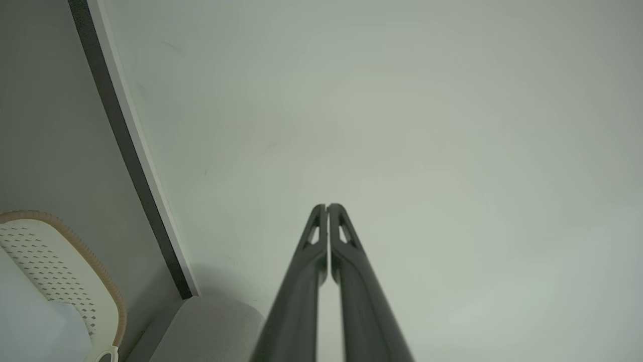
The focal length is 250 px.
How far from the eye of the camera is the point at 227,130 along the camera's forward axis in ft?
1.820

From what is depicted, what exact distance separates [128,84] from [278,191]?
1.309 ft

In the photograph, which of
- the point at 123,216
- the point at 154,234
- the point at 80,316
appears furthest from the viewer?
the point at 154,234

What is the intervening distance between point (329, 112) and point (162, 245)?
62.6cm

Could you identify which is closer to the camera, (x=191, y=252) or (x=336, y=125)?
(x=336, y=125)

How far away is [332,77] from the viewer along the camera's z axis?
497 mm

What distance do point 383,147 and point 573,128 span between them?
1.419 feet

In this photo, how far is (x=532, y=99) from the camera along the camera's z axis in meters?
0.504

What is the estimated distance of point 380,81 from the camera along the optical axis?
498mm

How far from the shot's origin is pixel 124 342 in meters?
0.586

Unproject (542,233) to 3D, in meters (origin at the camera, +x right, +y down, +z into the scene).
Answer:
(0.623, 0.115, 0.662)

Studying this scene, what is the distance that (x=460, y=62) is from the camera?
0.477m

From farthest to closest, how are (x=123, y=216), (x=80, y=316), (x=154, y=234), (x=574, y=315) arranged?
(x=574, y=315), (x=154, y=234), (x=123, y=216), (x=80, y=316)

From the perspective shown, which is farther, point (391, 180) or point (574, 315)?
point (574, 315)

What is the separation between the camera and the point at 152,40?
1.530 ft

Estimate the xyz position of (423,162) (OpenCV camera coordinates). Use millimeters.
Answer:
(246, -71, 584)

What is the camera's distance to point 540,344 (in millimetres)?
888

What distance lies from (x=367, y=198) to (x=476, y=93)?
0.332m

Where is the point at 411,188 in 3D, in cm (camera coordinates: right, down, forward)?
(23.0, -0.9, 61.8)

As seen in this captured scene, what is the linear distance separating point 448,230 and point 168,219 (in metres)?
0.778

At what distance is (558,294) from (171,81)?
126.4 centimetres

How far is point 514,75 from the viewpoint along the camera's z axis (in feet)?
1.584
